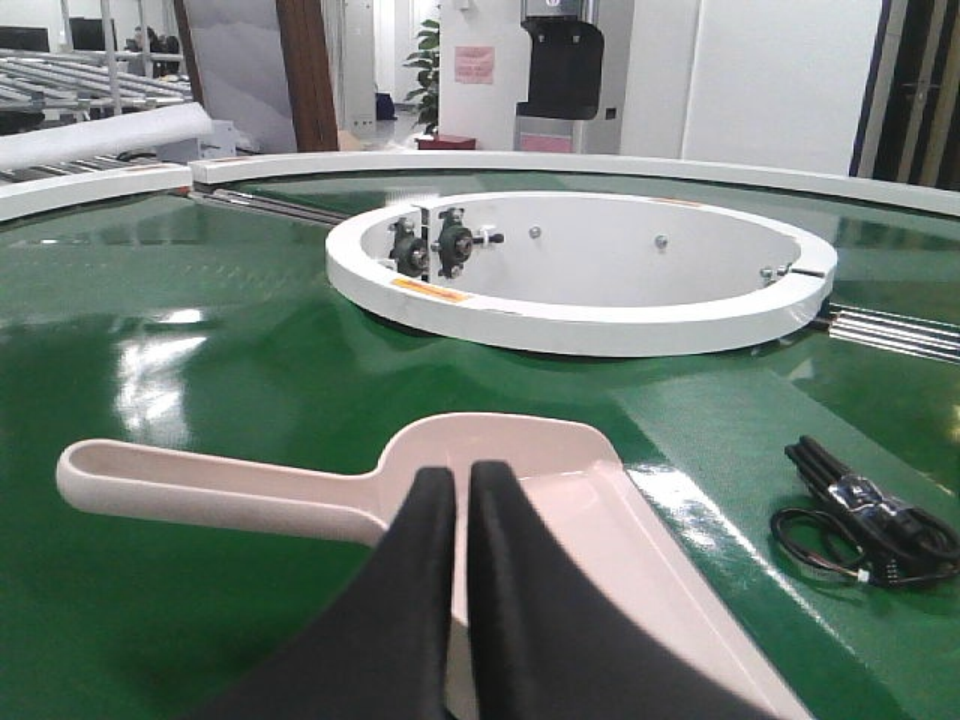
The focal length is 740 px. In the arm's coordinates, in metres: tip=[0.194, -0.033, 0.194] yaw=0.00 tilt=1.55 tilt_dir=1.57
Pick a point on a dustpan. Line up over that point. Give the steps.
Dustpan: at (572, 494)
Where the gripper would land: (459, 511)
Error right in the image ≈ 0.073 m
Error up in the image ≈ 0.263 m
Image right, in the arm's axes = (cos(yaw), sin(yaw)) = (cos(0.00), sin(0.00)) = (1.000, 0.000)
Image up, in the arm's axes = (-sin(yaw), cos(yaw)) = (0.000, 1.000)
Move = error right * image right + error up * image up = 0.073 * (1.000, 0.000) + 0.263 * (0.000, 1.000) = (0.073, 0.263) m
Goal = tip + move = (0.194, -0.033) + (0.073, 0.263) = (0.267, 0.230) m
Length of the move = sqrt(0.073^2 + 0.263^2) = 0.273 m
Lined up to begin with (within 0.02 m)? 0.273 >= 0.02, so no
